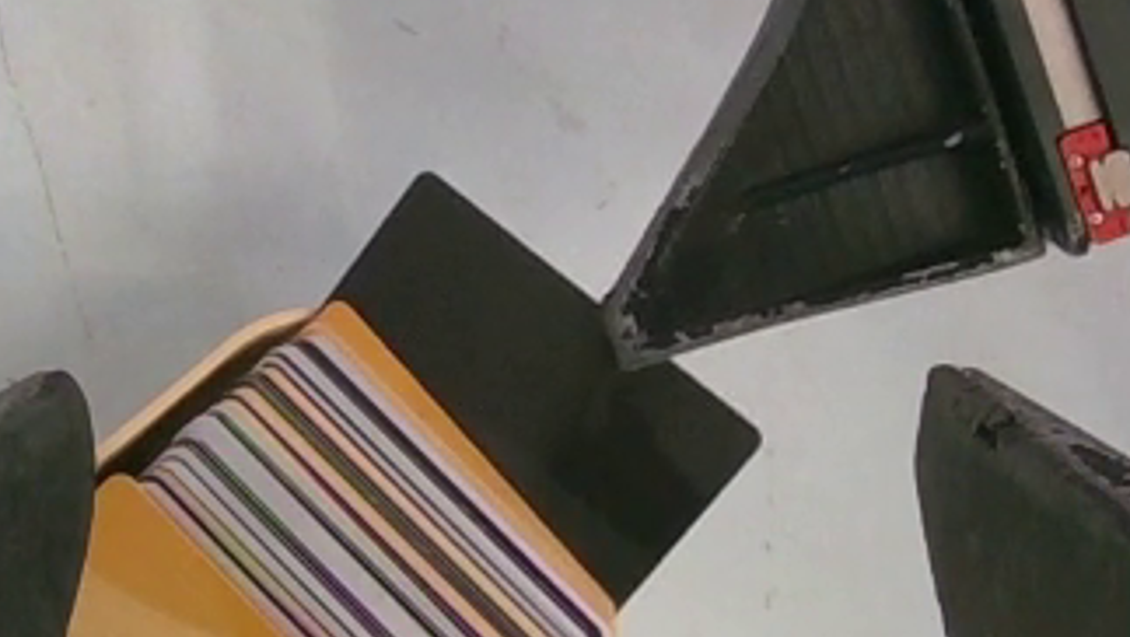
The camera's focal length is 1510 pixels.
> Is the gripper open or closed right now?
The gripper is open, with its dark fingers spread apart.
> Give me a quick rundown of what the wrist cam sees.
A stack of thin, multicolored cards with orange ones at the ends sits at the lower left, with a flat black rounded-corner piece beside it. Worn black gripper parts come in from the edges, and a red part shows at the upper right. Everything is over a pale grey surface with a few marks.
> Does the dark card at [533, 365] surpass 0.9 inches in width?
yes
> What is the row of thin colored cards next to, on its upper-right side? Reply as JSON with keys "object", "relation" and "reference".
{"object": "row of thin colored cards", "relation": "next to", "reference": "flat black rounded-corner card"}
